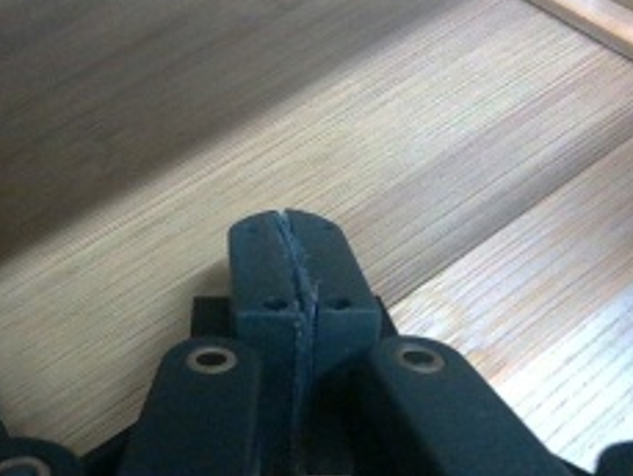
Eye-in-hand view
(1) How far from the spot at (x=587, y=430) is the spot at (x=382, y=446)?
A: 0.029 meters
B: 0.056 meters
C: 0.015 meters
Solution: B: 0.056 meters
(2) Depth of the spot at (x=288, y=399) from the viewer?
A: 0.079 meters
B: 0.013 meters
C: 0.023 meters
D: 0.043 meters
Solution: A: 0.079 meters
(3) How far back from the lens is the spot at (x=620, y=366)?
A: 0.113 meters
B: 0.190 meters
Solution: A: 0.113 meters
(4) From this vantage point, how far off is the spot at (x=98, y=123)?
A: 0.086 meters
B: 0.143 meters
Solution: B: 0.143 meters
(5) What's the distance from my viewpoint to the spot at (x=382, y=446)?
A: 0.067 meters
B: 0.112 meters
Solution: A: 0.067 meters
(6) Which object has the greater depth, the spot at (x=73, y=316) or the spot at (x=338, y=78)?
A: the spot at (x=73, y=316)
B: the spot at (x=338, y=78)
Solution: B: the spot at (x=338, y=78)
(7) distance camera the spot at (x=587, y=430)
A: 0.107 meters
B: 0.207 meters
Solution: A: 0.107 meters
